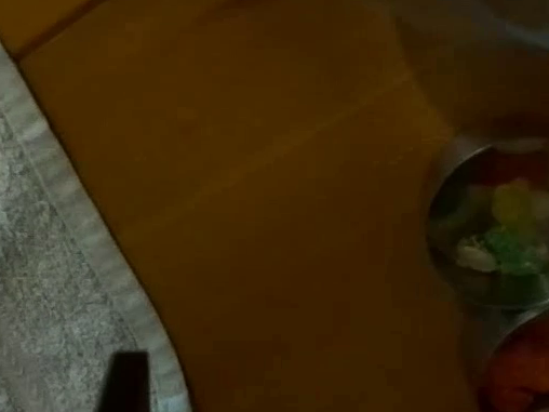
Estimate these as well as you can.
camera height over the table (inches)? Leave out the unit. 11.1
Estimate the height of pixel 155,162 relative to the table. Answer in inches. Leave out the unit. 0.0
